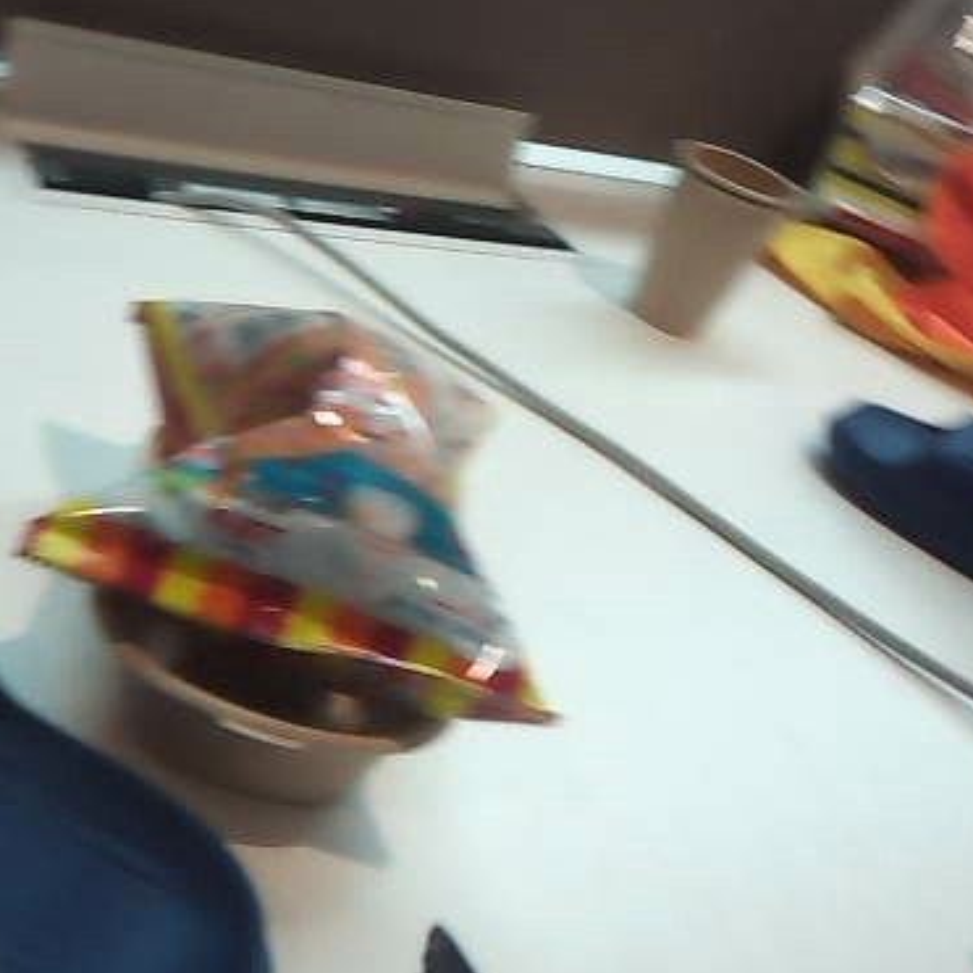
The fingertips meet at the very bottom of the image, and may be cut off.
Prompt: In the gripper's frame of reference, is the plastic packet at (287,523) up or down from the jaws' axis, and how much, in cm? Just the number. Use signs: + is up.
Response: -7.8

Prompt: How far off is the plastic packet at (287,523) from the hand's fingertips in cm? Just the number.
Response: 21.7

